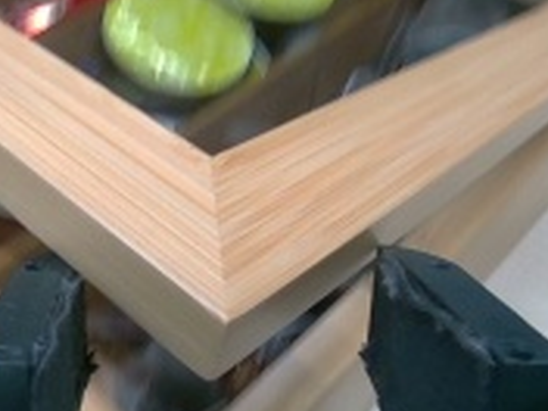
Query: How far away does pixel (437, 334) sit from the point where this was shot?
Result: 79 millimeters
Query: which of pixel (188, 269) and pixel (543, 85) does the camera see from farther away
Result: pixel (543, 85)
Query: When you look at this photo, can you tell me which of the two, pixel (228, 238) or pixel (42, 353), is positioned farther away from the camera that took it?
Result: pixel (228, 238)
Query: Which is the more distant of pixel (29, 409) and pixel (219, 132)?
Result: pixel (219, 132)
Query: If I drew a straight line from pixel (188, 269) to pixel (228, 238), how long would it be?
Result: 8 millimeters
